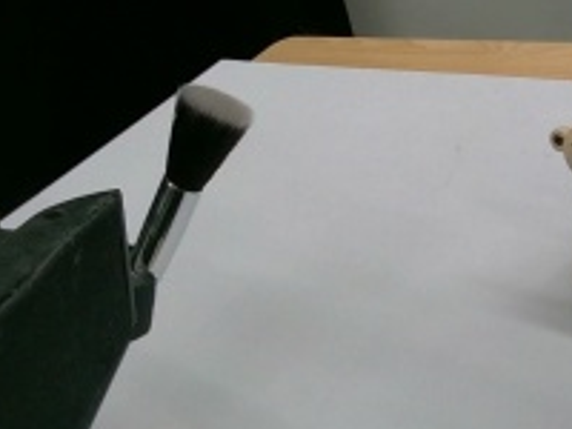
the point at (230, 118) depth from viewpoint:
19.2cm
the point at (118, 141) depth from viewpoint:
62.6cm
the point at (167, 390) depth from viewpoint:
34.3cm
the point at (235, 187) depth from viewpoint:
48.2cm
the point at (476, 275) depth from viewpoint:
32.4cm
the point at (247, 67) depth from viewpoint:
66.9cm
camera range to the point at (430, 72):
51.6cm
point-to-point distance the point at (118, 141)–the point at (476, 275):
41.4cm
